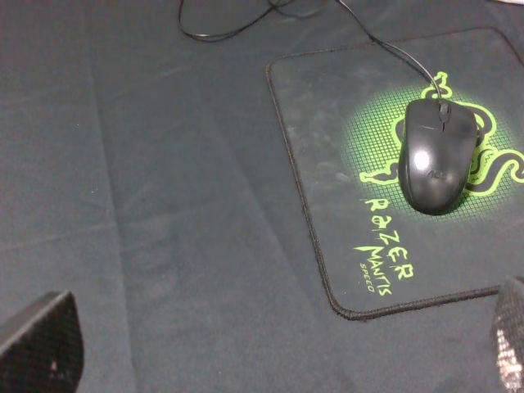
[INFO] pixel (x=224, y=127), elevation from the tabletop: 0.000 metres.
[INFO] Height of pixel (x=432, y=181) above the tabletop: 0.026 metres.
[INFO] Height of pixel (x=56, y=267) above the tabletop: 0.000 metres.
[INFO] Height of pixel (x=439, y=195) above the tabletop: 0.020 metres.
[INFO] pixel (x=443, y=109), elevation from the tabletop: 0.034 metres.
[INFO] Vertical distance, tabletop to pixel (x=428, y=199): 0.017 metres.
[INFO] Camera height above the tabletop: 0.346 metres.
